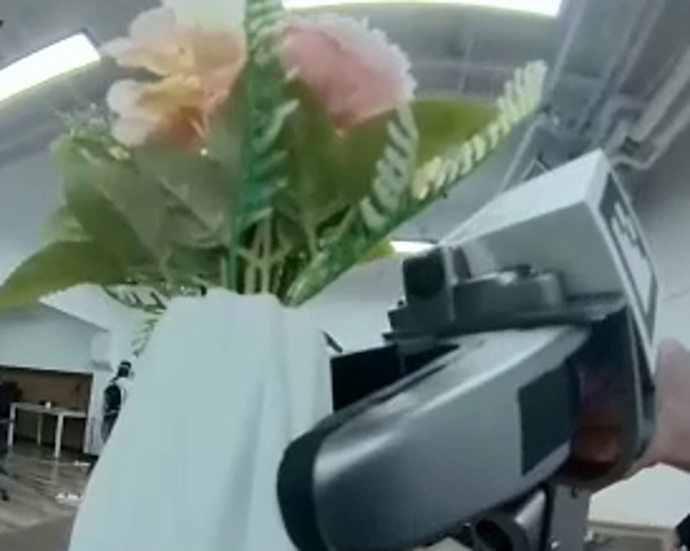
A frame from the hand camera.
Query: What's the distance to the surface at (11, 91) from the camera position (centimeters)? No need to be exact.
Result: 178 cm
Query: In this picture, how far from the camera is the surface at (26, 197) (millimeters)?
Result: 3607 mm
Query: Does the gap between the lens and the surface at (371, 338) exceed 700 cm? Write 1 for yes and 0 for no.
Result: 0
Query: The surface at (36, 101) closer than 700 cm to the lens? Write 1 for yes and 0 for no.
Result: 1
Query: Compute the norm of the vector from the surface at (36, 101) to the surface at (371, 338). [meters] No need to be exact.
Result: 4.49 m
